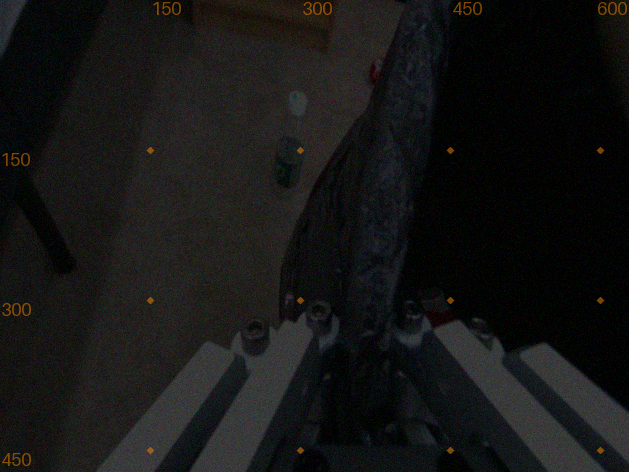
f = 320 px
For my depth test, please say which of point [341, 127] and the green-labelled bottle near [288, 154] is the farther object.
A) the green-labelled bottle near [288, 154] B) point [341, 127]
B
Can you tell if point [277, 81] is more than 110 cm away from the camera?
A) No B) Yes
A
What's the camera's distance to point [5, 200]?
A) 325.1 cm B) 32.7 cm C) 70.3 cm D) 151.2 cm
B
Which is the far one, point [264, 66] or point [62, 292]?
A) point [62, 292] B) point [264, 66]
B
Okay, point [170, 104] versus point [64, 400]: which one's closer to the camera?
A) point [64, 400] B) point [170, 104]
A
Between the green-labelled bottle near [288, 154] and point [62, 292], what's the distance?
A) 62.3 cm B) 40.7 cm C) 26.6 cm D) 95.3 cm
B
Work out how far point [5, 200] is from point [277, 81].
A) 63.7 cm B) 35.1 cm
A
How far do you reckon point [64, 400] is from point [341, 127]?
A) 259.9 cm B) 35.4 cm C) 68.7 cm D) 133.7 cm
C
